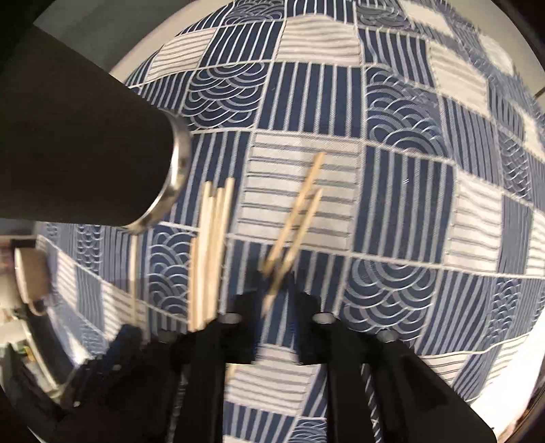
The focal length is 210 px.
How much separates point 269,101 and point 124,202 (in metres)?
0.123

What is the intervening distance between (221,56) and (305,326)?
221 millimetres

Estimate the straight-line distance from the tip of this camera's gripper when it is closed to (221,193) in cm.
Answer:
6.8

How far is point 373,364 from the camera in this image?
0.063 meters

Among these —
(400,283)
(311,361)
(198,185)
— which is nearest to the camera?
(311,361)

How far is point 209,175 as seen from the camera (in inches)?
5.48

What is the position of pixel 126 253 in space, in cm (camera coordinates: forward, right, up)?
(15.1, -12.7, -2.3)

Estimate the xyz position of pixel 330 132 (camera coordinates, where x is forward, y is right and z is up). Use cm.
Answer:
(12.6, 3.9, 6.3)

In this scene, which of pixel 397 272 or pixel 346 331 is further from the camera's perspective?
pixel 397 272

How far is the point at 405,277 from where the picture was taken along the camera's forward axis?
11.5 centimetres

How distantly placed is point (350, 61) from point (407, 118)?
0.067 m

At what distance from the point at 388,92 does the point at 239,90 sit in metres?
0.118

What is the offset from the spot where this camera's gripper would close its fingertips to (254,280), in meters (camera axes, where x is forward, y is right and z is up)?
(0.002, -0.012, 0.002)

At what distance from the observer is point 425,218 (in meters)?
0.114

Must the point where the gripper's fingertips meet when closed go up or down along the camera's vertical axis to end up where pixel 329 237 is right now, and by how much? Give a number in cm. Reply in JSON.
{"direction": "up", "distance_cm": 3.0}

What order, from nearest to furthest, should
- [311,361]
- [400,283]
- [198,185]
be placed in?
[311,361] < [400,283] < [198,185]

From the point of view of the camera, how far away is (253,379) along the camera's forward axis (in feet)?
0.421

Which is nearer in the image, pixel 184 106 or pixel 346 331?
pixel 346 331

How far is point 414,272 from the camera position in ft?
0.373

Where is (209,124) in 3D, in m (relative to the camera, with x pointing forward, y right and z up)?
(0.141, -0.047, 0.078)

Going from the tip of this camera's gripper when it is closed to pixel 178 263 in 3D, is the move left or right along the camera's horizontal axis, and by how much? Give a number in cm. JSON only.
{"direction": "left", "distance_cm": 6.9}

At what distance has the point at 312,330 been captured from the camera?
0.077 metres

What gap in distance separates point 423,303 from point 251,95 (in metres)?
0.198

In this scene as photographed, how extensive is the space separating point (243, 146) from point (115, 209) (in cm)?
9.7

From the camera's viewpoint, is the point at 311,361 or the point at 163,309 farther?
the point at 163,309

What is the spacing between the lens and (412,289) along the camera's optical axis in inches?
4.46

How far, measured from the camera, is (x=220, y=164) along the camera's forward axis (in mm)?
138
